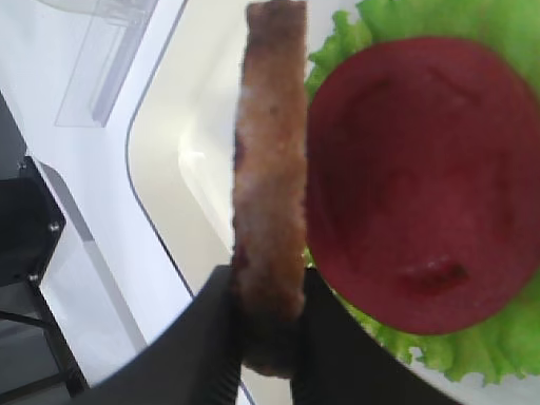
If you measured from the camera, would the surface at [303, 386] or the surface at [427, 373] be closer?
surface at [303, 386]
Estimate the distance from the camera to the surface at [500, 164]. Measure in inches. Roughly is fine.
5
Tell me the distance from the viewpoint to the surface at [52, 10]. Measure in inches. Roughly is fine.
14
